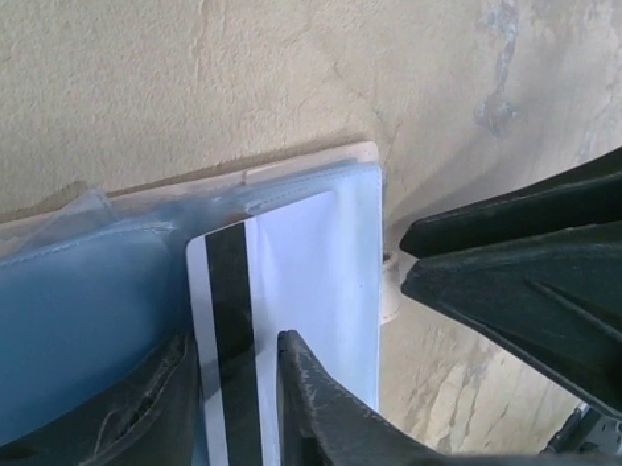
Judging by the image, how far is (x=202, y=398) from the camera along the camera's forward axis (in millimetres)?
145

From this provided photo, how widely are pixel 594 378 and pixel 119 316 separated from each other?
0.489ft

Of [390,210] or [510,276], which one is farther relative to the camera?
[390,210]

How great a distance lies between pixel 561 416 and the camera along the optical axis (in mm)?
407

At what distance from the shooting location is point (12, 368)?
0.117 metres

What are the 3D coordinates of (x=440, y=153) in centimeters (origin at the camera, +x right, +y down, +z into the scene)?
(5.0, -3.1, 22.8)

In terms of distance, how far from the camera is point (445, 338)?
0.858 feet

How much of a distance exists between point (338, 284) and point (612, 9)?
0.250 m

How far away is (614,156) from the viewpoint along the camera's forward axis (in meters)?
0.193

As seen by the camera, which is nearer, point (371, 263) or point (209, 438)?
point (209, 438)

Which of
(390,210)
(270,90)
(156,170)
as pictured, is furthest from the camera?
(390,210)

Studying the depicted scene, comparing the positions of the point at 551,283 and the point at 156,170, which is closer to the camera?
the point at 156,170

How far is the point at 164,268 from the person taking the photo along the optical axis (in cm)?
14.0

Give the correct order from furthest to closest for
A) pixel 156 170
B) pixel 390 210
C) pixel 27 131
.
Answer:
pixel 390 210, pixel 156 170, pixel 27 131

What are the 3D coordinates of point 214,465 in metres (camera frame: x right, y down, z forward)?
(-0.027, 0.064, 0.153)

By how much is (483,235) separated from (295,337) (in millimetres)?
91

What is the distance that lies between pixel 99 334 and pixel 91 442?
6.2 cm

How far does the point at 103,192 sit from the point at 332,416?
76 millimetres

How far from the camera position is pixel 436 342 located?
25.7cm

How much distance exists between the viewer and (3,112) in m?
0.109

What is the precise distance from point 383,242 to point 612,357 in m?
0.081

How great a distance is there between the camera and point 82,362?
0.422 feet

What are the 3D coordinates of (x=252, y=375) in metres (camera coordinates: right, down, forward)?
(-0.017, 0.040, 0.157)
